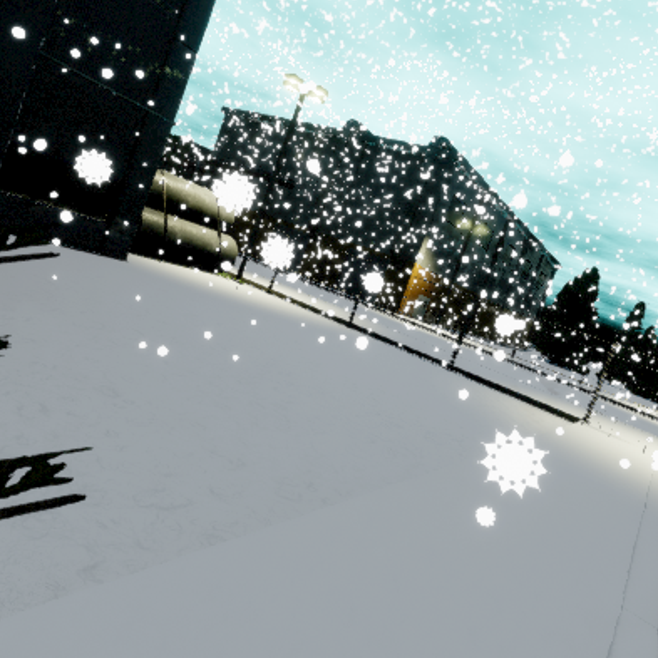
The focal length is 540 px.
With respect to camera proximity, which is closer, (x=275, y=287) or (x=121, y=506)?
(x=121, y=506)

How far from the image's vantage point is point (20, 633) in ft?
9.04

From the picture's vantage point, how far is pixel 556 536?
6.31 m

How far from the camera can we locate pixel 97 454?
5.02 m

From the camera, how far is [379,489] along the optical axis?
591 centimetres

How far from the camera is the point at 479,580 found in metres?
4.64

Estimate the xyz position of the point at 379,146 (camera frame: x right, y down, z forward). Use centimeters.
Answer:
(516, -1831, 5231)

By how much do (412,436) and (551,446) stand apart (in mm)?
4439

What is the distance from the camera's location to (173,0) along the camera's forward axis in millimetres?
17364

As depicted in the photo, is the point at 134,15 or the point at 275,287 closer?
the point at 134,15

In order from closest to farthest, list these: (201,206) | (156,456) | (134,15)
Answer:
(156,456), (134,15), (201,206)

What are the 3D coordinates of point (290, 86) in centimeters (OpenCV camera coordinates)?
(-179, -1185, 2571)

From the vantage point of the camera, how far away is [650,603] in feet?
17.1

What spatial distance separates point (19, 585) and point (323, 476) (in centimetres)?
339

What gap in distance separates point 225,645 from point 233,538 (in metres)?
1.34

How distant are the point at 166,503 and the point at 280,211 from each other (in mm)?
56040

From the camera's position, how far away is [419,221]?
49064mm

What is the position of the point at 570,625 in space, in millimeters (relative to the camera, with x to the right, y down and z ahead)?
(2000, 2432, 4387)

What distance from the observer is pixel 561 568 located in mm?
5437

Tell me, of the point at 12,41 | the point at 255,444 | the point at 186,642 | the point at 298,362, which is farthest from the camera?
the point at 298,362

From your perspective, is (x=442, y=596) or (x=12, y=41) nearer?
(x=442, y=596)

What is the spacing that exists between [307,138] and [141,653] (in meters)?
59.2

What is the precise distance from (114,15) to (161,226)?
27.8 feet
